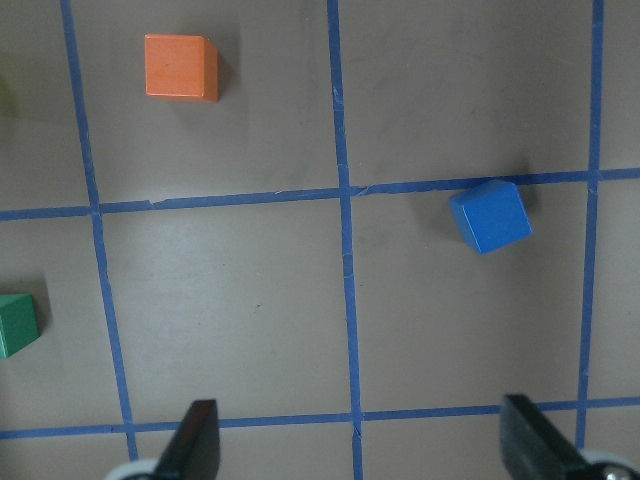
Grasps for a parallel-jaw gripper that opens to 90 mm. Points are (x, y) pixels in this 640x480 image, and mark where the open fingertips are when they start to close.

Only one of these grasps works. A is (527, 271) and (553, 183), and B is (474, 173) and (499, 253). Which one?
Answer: B

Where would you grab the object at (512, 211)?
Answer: [[449, 229], [523, 199]]

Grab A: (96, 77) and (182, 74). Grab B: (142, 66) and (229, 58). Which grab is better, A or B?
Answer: B

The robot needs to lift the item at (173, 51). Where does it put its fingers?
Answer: [[142, 69], [229, 71]]

